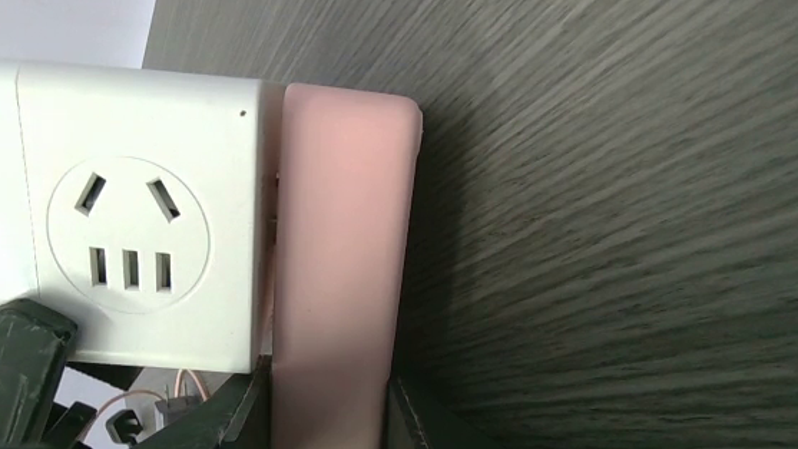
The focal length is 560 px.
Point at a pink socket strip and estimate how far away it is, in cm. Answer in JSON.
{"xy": [350, 142], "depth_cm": 10.7}
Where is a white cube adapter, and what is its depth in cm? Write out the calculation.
Location: (112, 190)
Edge pixels: (88, 360), (108, 70)
Size in pixels = √((108 − 88)² + (360 − 70)²) = 291 px
Actual size ≈ 5.6 cm
Distance = focal length × actual size ÷ size in pixels = 560 × 5.6 ÷ 291 = 10.8 cm
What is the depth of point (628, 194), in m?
0.09
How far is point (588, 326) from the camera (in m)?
0.10
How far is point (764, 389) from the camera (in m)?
0.08
